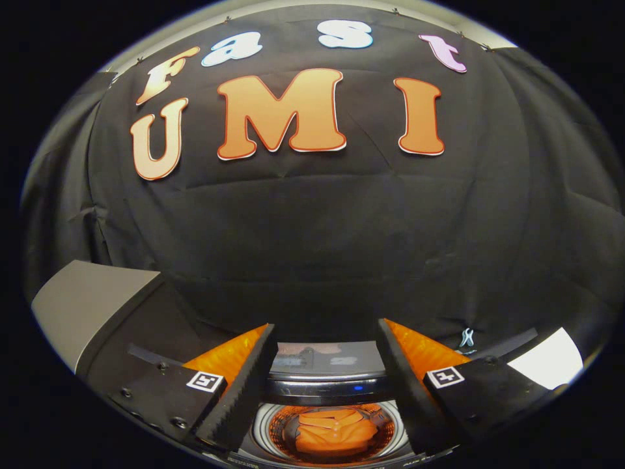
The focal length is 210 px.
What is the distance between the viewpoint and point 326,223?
0.619m

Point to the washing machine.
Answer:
(327, 374)

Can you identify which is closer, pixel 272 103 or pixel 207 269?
pixel 272 103

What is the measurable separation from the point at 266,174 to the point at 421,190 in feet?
1.522

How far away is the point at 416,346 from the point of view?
0.309 feet

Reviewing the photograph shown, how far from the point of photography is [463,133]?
47.4cm

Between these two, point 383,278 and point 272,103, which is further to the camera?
point 383,278

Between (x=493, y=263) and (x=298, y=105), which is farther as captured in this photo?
(x=493, y=263)

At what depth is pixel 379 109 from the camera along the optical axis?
0.475 metres

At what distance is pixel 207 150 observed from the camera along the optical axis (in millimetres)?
536

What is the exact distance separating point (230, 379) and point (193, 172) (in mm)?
675

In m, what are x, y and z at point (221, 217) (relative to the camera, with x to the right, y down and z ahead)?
(-0.289, -0.063, 0.622)

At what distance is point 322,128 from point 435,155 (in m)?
0.351

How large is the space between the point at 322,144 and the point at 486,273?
90.3 cm

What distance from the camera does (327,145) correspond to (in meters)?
0.527

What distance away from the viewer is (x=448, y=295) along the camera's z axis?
2.372 feet

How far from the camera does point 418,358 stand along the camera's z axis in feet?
0.266

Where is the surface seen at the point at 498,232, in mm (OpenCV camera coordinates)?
(755, -12, 601)
